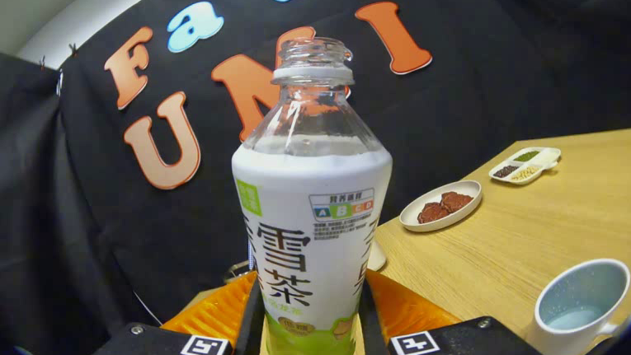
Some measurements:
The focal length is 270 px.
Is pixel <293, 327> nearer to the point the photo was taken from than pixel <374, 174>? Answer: no
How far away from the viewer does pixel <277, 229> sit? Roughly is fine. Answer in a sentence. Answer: Pixel <277, 229> sits about 9 cm away.
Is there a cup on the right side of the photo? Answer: Yes, there is a cup at the lower right.
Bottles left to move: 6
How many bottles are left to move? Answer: There are 6 bottles left to move.
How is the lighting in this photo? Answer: Bright and clear indoor lighting.
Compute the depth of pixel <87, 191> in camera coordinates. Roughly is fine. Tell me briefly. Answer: Depth: 75 cm.
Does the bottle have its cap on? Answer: No, the bottle is open with no cap on it.
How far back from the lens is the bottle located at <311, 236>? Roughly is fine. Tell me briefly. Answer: Approximately 9 cm.
